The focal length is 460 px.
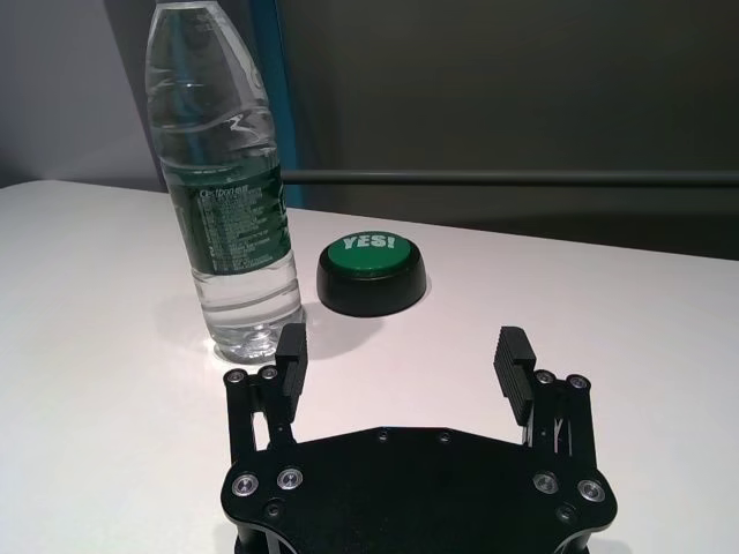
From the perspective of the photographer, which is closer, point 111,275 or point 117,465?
point 117,465

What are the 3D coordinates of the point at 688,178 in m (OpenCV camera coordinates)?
(0.480, -0.157, 0.683)

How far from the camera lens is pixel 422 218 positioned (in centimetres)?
101.3

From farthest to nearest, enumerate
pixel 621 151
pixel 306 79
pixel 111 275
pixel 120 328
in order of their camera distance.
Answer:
pixel 306 79 > pixel 621 151 > pixel 111 275 > pixel 120 328

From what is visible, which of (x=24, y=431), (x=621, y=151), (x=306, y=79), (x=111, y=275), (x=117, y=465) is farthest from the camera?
(x=306, y=79)

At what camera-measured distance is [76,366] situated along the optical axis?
0.310m

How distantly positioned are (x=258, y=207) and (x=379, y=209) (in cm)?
79.8

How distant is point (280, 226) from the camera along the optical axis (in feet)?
0.872

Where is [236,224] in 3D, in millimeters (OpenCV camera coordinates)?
(-73, -31, 245)

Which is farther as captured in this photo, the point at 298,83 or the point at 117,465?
the point at 298,83

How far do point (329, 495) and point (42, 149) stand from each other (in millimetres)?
806

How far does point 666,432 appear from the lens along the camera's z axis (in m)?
0.231

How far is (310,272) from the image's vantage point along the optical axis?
0.398 metres

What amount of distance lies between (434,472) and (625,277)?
316 mm

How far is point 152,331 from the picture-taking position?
1.110 ft

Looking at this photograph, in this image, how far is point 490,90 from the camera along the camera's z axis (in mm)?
829

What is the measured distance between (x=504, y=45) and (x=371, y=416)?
75.5 centimetres

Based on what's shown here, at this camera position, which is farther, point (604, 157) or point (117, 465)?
point (604, 157)

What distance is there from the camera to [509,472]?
4.11 inches

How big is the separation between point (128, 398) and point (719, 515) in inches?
12.33

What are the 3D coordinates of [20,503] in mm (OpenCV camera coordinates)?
(-173, 109, 222)

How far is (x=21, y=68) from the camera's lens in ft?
2.031

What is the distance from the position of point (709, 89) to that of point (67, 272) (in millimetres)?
947
